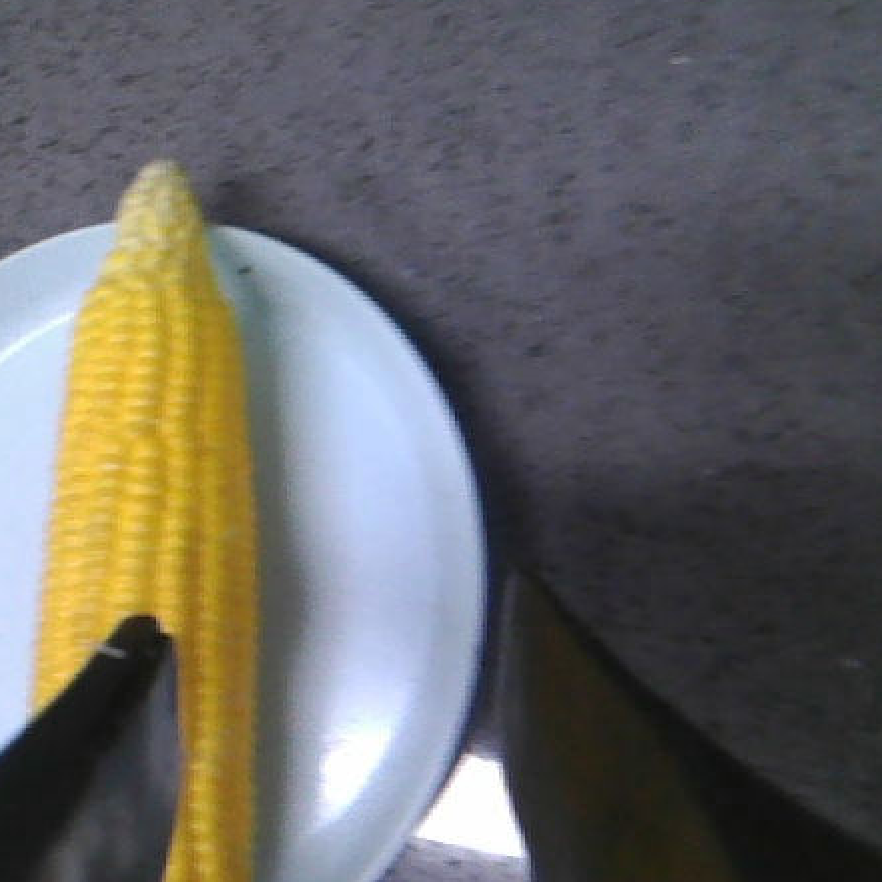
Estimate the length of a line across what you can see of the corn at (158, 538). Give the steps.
Real span ≈ 4.3 cm
Edge pixels: (50, 536), (252, 541)
Span in the image = √((252 − 50)² + (541 − 536)²) = 202 px
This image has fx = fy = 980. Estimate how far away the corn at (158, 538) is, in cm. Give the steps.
Distance = focal length × real span / span in the image = 980 × 4.3 / 202 = 20.9 cm
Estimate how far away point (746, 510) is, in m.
0.218
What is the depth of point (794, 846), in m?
0.067
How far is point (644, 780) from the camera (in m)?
0.084
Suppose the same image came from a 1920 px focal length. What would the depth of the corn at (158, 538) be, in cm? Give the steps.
Distance = focal length × real span / span in the image = 1920 × 4.3 / 202 = 40.9 cm
